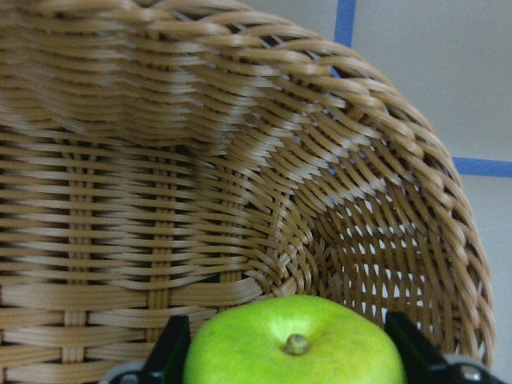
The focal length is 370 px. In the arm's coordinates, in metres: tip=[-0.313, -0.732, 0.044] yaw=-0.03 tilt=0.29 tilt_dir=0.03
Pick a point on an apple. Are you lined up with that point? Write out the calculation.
Apple: at (299, 339)
Where the gripper would land: (267, 304)
Offset right in the image ≈ -0.006 m, ignoring height (the point only appears right of the landing spot because of the viewpoint)
Offset up in the image ≈ 0.010 m, ignoring height (the point only appears below the landing spot because of the viewpoint)
Image right, in the arm's axes = (cos(yaw), sin(yaw)) = (cos(-0.03), sin(-0.03)) = (1.000, -0.030)
Image up, in the arm's axes = (-sin(yaw), cos(yaw)) = (0.030, 1.000)
Move = offset right × image right + offset up × image up = -0.006 × (1.000, -0.030) + 0.010 × (0.030, 1.000) = (-0.006, 0.010) m
Goal = tip + move = (-0.313, -0.732) + (-0.006, 0.010) = (-0.319, -0.722) m
Distance to move = √((-0.006)² + 0.010²) = 0.012 m
Lined up (within 0.02 m)? 0.012 < 0.02, so yes
